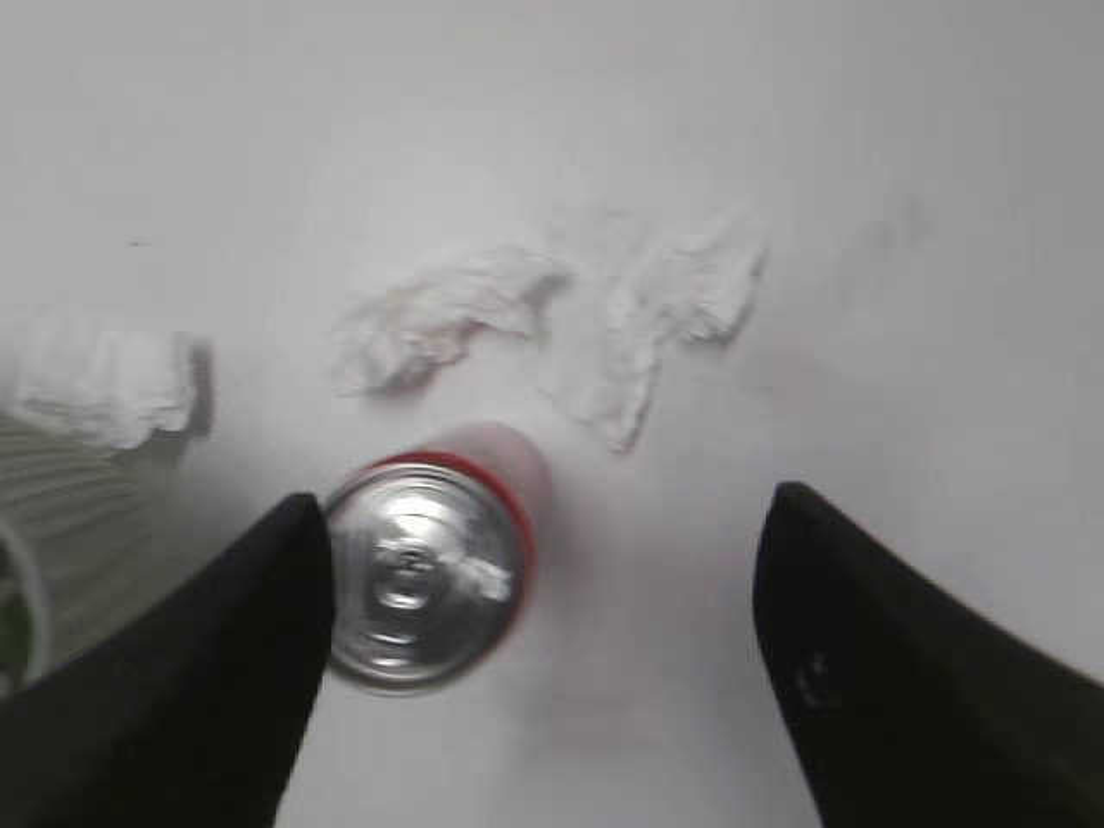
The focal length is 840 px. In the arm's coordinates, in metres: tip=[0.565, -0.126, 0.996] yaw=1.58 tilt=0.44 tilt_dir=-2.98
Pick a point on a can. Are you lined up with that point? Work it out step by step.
Can: at (435, 521)
Spot straight below the gripper: (574, 451)
Error right in the image: about -0.030 m
Error up in the image: about -0.007 m
Image right, in the arm's axes = (cos(yaw), sin(yaw)) = (cos(1.58), sin(1.58)) = (-0.009, 1.000)
Image up, in the arm's axes = (-sin(yaw), cos(yaw)) = (-1.000, -0.009)
Move = error right * image right + error up * image up = -0.030 * (-0.009, 1.000) + (-0.007) * (-1.000, -0.009) = (0.007, -0.030) m
Goal = tip + move = (0.565, -0.126) + (0.007, -0.030) = (0.572, -0.156) m
Length of the move = sqrt(0.007^2 + (-0.030)^2) = 0.031 m
Lined up (within 0.02 m)? 0.031 >= 0.02, so no
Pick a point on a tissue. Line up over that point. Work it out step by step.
Tissue: at (97, 383)
Spot straight below the gripper: (574, 451)
Error right in the image: about -0.185 m
Error up in the image: about 0.027 m
Image right, in the arm's axes = (cos(yaw), sin(yaw)) = (cos(1.58), sin(1.58)) = (-0.009, 1.000)
Image up, in the arm's axes = (-sin(yaw), cos(yaw)) = (-1.000, -0.009)
Move = error right * image right + error up * image up = -0.185 * (-0.009, 1.000) + 0.027 * (-1.000, -0.009) = (-0.025, -0.185) m
Goal = tip + move = (0.565, -0.126) + (-0.025, -0.185) = (0.540, -0.311) m
Length of the move = sqrt((-0.025)^2 + (-0.185)^2) = 0.187 m
Already lined up (within 0.02 m)? 0.187 >= 0.02, so no
